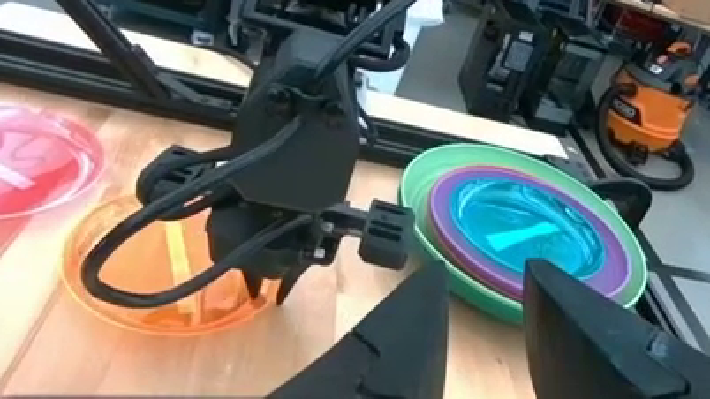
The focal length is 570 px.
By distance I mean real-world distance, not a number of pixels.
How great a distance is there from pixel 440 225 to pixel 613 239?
190mm

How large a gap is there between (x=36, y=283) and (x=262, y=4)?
255 mm

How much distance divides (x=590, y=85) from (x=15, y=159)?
9.533 feet

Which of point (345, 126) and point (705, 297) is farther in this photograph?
point (705, 297)

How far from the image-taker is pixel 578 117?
3.058 meters

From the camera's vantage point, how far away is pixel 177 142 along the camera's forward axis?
586 mm

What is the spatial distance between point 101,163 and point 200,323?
0.196m

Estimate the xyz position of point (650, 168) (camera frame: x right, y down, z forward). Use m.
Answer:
(1.609, -0.166, 2.913)

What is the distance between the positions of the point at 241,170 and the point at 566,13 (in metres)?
3.422

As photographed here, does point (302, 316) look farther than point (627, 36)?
No

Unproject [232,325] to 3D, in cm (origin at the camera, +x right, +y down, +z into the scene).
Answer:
(-8.5, 8.9, 41.8)

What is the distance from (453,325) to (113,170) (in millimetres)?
325

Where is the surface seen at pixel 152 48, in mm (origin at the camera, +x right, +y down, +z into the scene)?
(-241, -183, 716)

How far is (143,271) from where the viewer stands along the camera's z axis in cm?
44.1

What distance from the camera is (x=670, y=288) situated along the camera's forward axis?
2070 millimetres

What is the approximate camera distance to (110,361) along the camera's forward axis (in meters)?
0.377

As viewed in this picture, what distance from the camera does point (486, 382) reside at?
0.426 meters

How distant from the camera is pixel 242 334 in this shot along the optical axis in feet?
1.363

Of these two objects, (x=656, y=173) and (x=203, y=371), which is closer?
(x=203, y=371)

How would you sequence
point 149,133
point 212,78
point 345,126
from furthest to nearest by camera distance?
point 212,78, point 149,133, point 345,126

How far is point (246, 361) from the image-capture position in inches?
15.64

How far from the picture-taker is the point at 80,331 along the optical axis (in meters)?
0.390

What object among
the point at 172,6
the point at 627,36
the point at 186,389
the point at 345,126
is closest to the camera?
the point at 345,126
